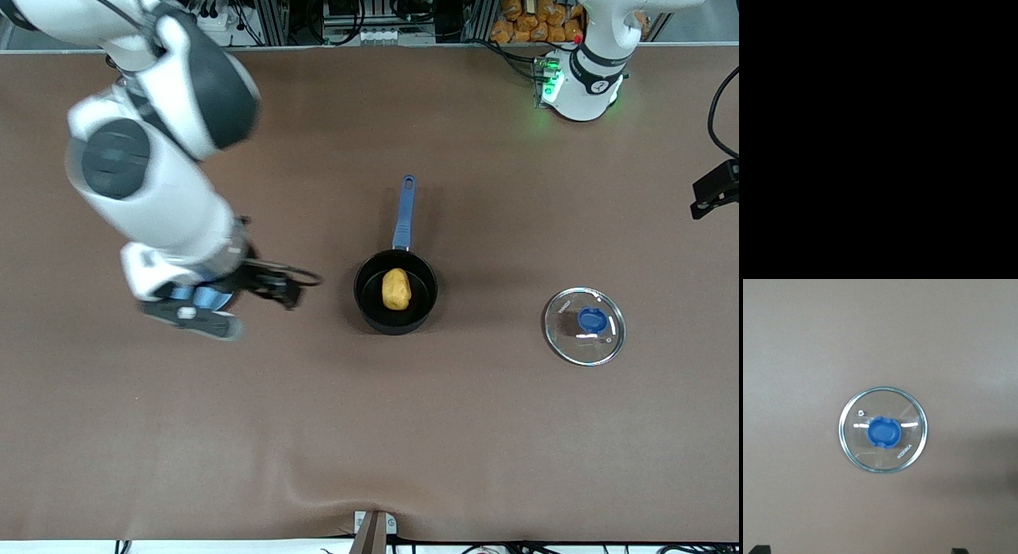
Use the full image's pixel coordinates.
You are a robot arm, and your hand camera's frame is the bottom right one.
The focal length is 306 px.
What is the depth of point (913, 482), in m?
0.621
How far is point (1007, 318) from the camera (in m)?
0.581
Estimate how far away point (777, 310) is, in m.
0.574
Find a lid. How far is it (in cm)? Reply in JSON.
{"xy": [882, 430], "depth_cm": 54.1}
